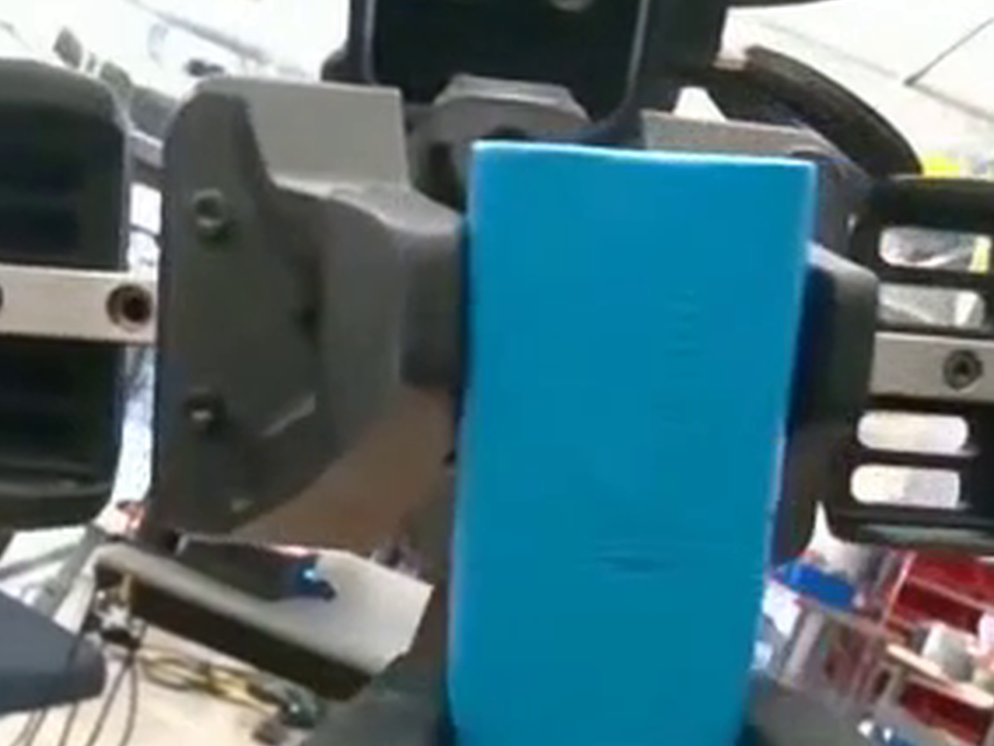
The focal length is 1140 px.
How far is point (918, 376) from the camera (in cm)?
17.1
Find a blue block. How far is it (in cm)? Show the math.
Location: (635, 250)
Edge pixels: (456, 582), (756, 601)
Apparent span = √((756 − 456)² + (601 − 582)²) = 301 px
Real span ≈ 2.3 cm
Distance from the camera = focal length × real span / apparent span = 1140 × 2.3 / 301 = 8.7 cm
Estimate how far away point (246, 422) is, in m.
0.139
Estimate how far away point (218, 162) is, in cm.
13.5
